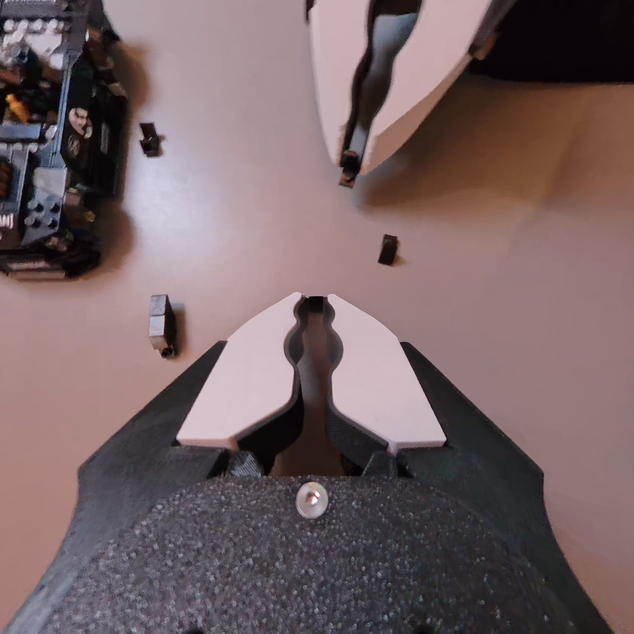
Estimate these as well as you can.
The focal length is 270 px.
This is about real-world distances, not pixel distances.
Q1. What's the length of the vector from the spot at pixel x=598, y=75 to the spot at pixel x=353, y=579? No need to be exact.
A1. 11 in

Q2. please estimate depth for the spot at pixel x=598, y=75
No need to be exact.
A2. 6 in

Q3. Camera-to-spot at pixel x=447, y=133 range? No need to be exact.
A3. 6 in

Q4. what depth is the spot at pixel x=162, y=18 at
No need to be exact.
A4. 7 in

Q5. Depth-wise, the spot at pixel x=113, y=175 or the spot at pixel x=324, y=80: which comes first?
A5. the spot at pixel x=324, y=80

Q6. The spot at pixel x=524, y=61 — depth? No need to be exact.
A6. 6 in

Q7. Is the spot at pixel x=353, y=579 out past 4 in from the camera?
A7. no

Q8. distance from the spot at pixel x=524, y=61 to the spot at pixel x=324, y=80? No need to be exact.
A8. 5 in

